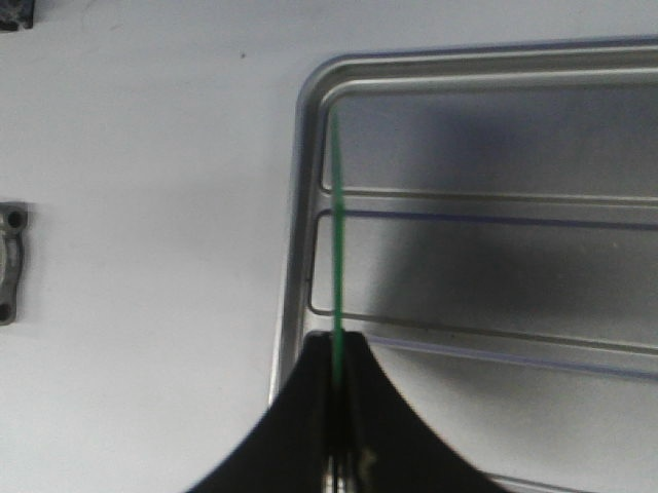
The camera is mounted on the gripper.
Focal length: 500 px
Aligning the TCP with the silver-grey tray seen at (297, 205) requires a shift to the left.
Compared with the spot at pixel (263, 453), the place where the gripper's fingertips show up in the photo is higher.
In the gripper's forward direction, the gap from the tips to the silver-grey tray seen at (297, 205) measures 81mm.
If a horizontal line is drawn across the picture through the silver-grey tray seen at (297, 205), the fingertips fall below it.
